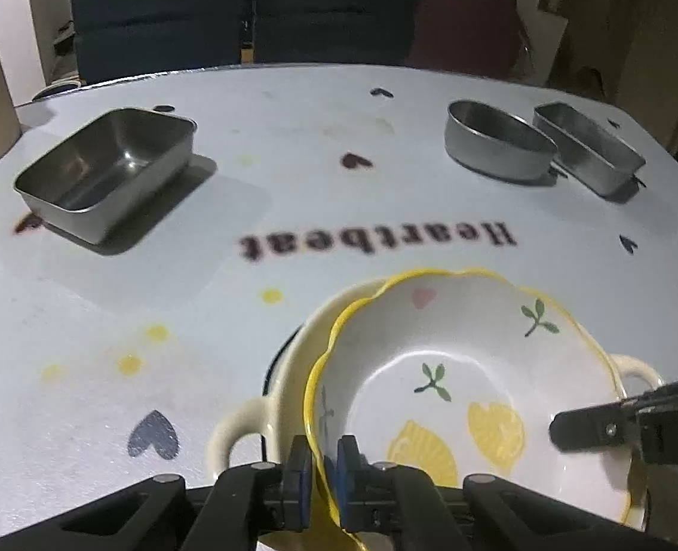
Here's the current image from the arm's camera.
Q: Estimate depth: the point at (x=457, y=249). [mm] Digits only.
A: 321
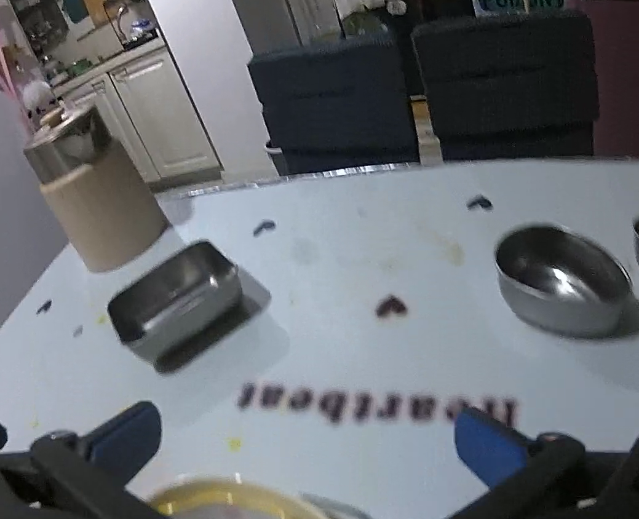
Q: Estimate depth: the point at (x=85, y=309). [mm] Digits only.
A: 515
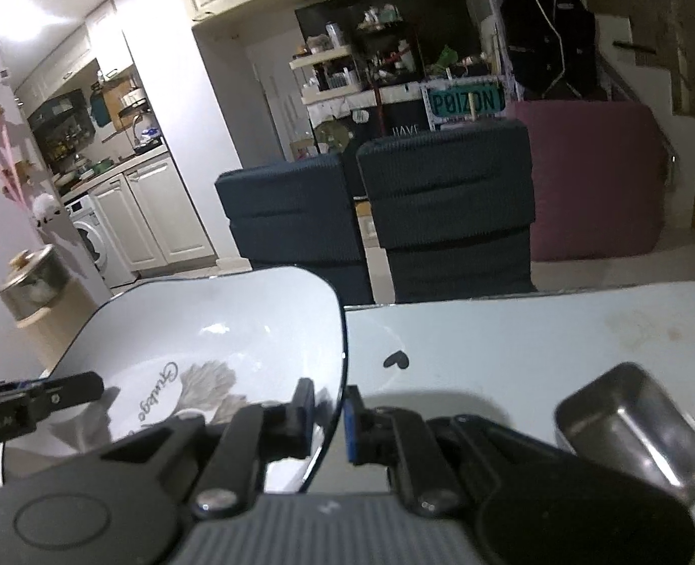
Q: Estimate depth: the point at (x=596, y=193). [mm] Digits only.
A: 1318
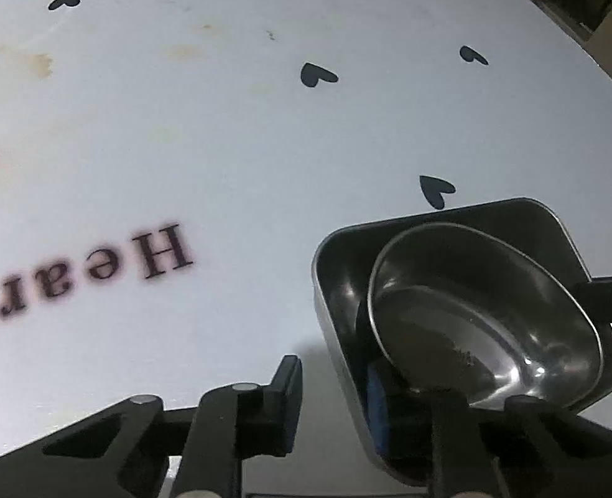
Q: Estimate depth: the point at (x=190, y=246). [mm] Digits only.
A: 210
